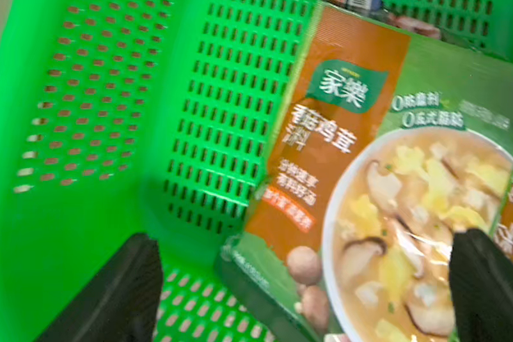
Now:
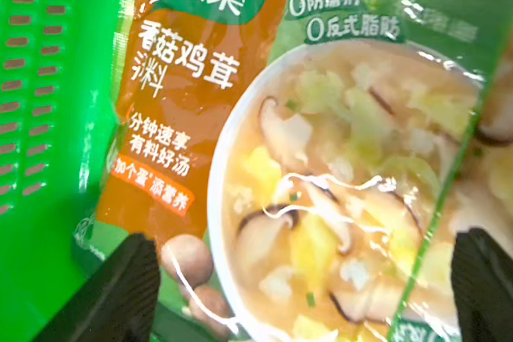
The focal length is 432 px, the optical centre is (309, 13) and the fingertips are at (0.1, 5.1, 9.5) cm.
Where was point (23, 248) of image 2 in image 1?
[111, 207]
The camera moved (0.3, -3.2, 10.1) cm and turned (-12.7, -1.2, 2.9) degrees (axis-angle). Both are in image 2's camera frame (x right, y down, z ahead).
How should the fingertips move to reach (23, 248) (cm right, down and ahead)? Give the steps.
Match in image 1: (111, 207)
Lens distortion: small
Without the rotation = (111, 207) rotated by (12.7, 1.2, -2.9) degrees = (142, 108)
Parallax in y = 108 − 248 = -140 px
Pixels from centre = 108 − 13 = 95 px
Depth = (focal length × move down − pixels from centre × move ahead) / parallax = (432 × (-3.2) − 95 × 10.1) / (-140) = (-1382.4 − 959.5) / (-140) = -2341.9 / (-140) = 16.7 cm
Right of the camera ≈ -11.0 cm
Down from the camera ≈ 8.5 cm
Offset = (right, down, depth) − fingertips = (-11.0, 8.5, 16.7) − (0.1, 5.1, 9.5) = (-11.1, 3.4, 7.2) cm
Between the fingers? no
